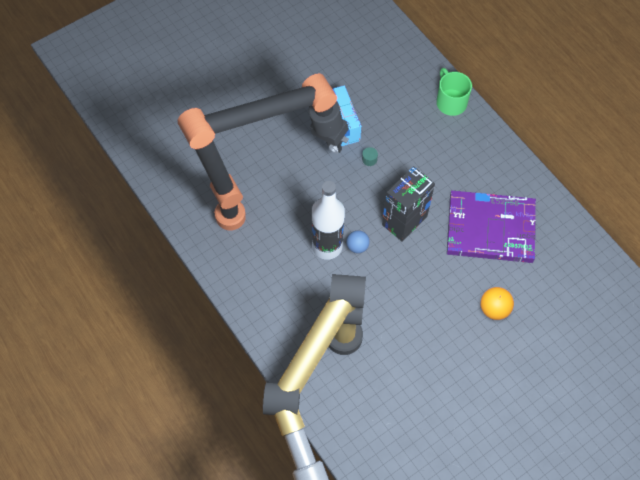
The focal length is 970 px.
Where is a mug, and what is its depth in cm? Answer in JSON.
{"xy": [453, 92], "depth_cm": 260.7}
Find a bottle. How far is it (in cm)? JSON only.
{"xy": [327, 223], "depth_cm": 222.3}
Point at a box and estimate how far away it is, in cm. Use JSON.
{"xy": [407, 203], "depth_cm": 226.5}
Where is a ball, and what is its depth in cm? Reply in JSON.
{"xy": [358, 241], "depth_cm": 235.6}
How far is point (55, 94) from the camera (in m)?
3.40
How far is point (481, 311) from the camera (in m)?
2.34
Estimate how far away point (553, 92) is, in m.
3.41
